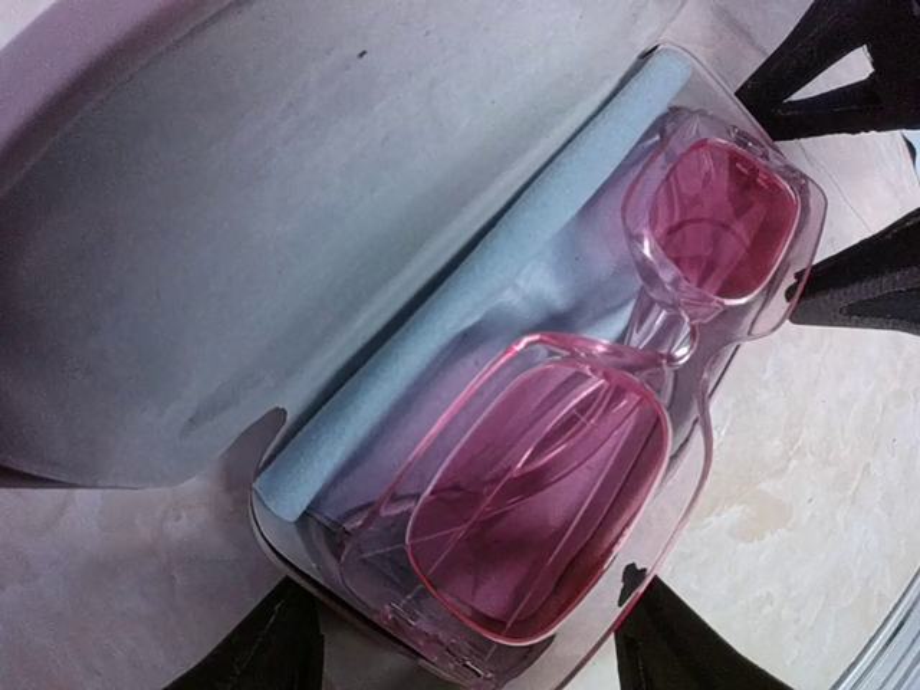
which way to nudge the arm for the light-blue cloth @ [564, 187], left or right right
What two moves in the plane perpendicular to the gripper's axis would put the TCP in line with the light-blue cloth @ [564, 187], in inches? 0.7 in to the right and 2.9 in up
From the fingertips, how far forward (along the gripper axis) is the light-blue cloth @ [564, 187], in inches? 1.4 in
